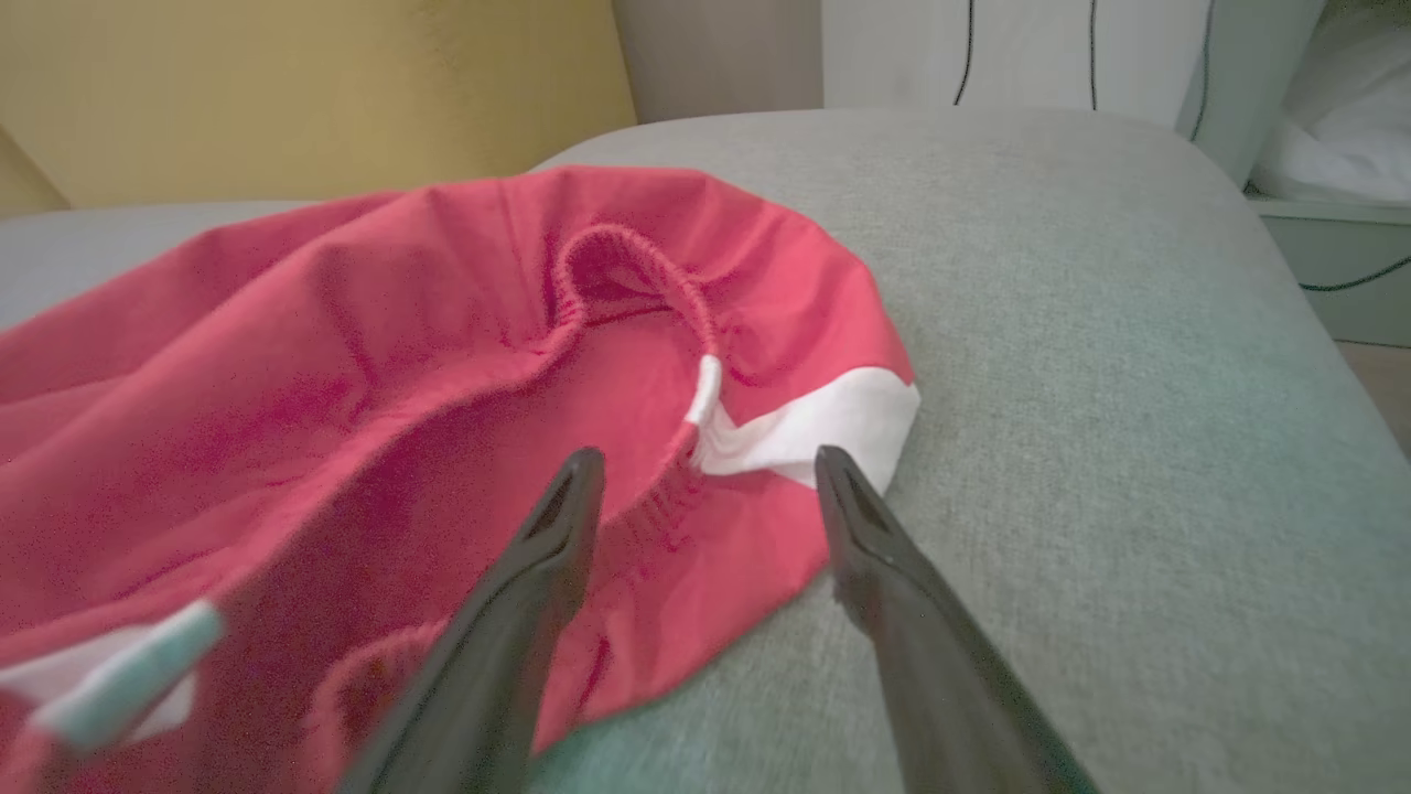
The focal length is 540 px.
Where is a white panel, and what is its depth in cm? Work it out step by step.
Position in the image: (816, 425)
Opposite edges: (688, 413), (909, 433)
Span in the image = sqrt((909 - 688)^2 + (433 - 413)^2) = 222 px
Actual span: about 5.5 cm
Distance from the camera = focal length * actual span / span in the image = 540 * 5.5 / 222 = 13.4 cm
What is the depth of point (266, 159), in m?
0.616
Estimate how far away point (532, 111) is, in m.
0.546
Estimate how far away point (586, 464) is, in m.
0.097
